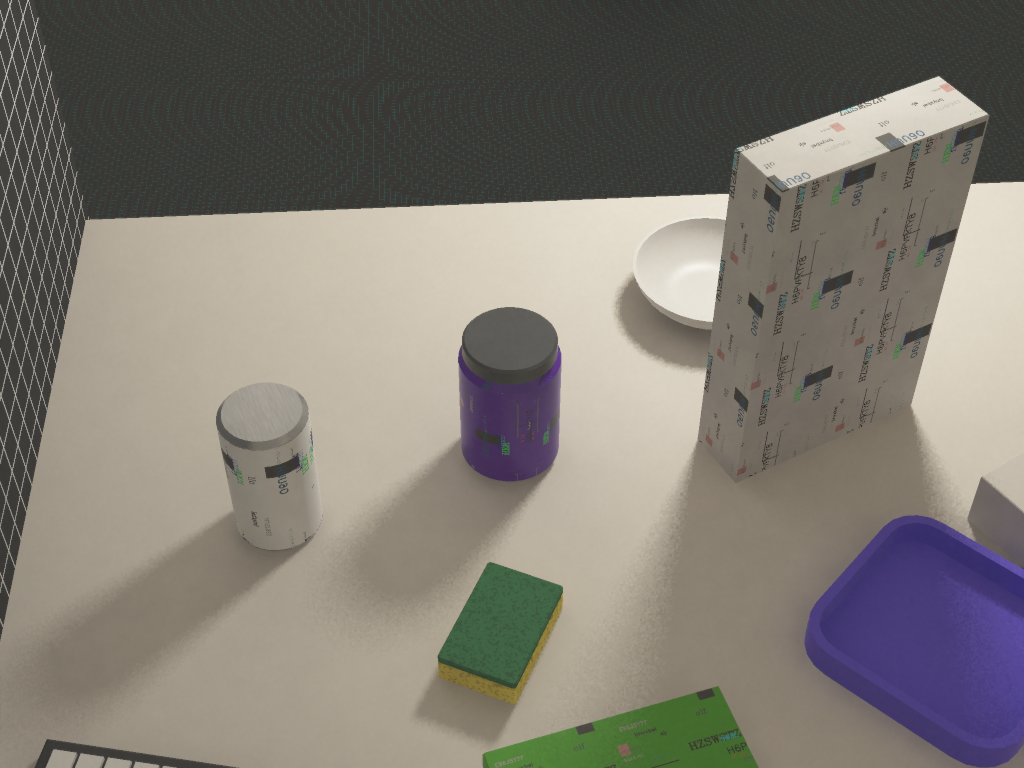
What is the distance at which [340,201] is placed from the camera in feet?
9.114

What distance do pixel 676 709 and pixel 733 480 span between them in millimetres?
233

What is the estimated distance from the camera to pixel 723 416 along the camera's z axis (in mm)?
1182

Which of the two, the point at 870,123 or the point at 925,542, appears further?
the point at 925,542

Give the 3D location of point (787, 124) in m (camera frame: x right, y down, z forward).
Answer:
(0.529, -0.499, 2.942)

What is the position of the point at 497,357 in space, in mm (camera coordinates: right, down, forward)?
(-11, -20, 1127)

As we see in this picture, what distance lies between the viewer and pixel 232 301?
135.2cm

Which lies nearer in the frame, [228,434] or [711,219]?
[228,434]

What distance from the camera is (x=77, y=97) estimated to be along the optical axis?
9.854 ft

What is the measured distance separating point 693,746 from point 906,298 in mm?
380

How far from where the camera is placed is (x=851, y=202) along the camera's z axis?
3.417ft

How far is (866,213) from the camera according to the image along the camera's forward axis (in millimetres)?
1059

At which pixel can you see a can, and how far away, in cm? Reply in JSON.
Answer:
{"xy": [270, 465], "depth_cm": 108.4}

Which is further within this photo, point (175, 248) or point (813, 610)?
point (175, 248)

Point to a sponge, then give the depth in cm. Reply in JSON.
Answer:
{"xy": [500, 632], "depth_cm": 107.4}

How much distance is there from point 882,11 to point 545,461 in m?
2.316

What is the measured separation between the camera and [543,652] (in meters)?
1.094

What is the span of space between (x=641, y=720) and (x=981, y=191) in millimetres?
697

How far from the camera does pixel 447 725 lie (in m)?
1.052
